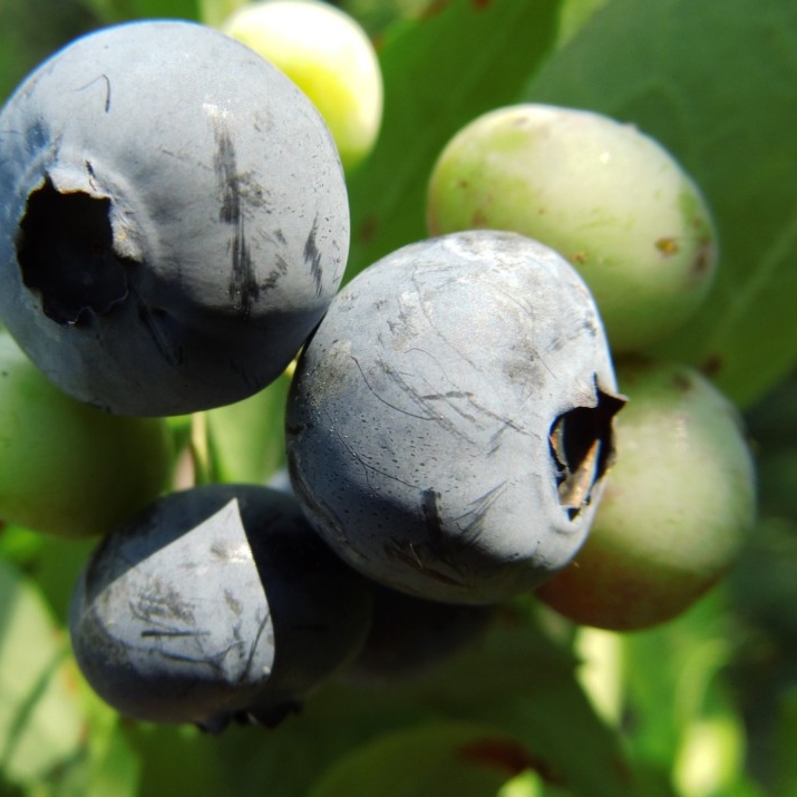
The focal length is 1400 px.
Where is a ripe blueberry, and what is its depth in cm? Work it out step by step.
Pixel: (162, 220)
Opposite edges: (147, 20), (175, 411)
Apparent size = sqrt((175 - 147)^2 + (411 - 20)^2) = 392 px
Actual size ≈ 1.7 cm
Depth = focal length * actual size / apparent size = 1400 * 1.7 / 392 = 6.1 cm
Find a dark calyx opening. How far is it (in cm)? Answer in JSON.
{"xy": [71, 254], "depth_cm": 5.9}
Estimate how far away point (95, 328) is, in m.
0.059
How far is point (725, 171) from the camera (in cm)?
8.2
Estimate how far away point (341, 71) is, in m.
0.075
